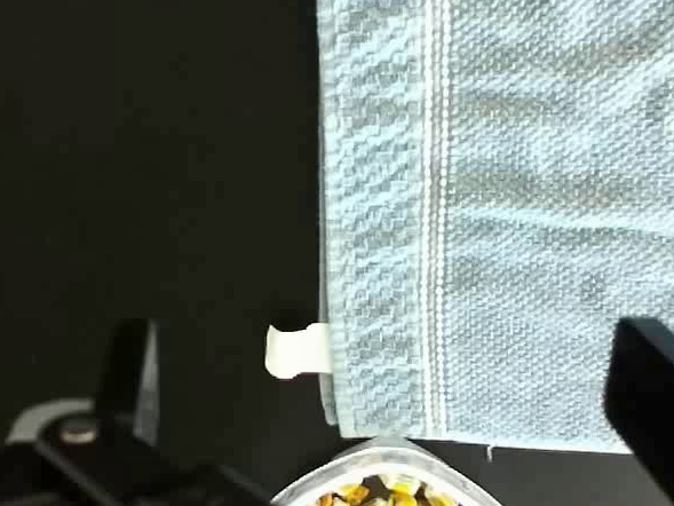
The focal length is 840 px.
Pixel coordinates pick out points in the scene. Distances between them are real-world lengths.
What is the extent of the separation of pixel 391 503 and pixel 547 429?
111 mm

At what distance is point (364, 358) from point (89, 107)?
22.1cm

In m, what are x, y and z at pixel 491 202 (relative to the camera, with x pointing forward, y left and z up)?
(0.475, -0.083, 0.028)

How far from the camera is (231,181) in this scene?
480mm

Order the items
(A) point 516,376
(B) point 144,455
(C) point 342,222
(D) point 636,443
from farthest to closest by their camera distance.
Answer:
(A) point 516,376, (C) point 342,222, (D) point 636,443, (B) point 144,455

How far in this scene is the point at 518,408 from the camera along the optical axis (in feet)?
1.734

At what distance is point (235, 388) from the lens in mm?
537

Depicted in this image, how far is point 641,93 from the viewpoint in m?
0.448

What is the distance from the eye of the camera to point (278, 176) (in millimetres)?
478

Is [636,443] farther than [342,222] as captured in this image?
No

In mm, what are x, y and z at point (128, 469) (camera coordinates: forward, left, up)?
(104, 26, -28)

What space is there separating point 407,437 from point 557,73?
0.241m

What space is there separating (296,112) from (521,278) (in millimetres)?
158

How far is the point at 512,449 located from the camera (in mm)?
544

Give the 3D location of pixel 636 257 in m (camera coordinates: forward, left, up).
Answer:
(0.485, -0.162, -0.003)

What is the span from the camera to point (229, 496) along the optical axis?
93 mm

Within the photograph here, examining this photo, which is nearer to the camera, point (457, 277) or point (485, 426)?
point (457, 277)

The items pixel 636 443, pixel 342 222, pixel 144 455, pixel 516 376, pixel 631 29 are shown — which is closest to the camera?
pixel 144 455

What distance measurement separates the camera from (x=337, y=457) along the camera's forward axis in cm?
55.1

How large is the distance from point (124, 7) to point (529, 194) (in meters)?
0.240

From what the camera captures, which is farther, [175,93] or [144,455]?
[175,93]

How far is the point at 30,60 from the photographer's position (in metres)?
0.458

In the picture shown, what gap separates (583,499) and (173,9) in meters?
0.392
